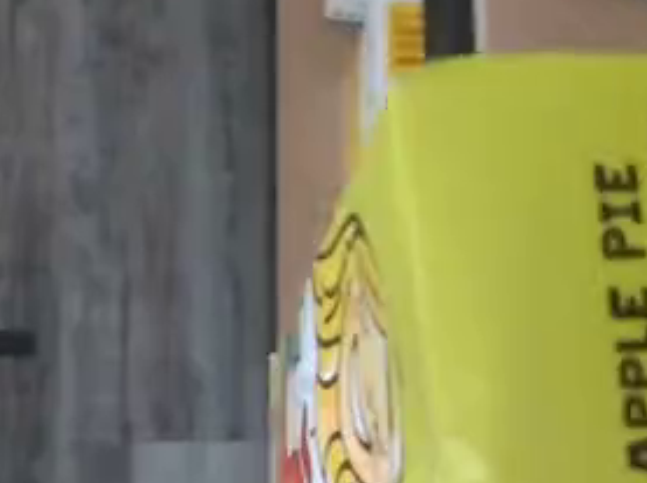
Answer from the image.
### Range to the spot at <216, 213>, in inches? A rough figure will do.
42 inches.

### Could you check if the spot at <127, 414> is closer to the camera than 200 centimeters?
Yes.

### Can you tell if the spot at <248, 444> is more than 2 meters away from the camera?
No.

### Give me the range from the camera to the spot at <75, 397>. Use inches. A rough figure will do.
40 inches.

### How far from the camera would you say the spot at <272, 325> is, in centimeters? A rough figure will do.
104 centimeters.

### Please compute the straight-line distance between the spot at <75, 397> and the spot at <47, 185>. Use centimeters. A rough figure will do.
16 centimeters.

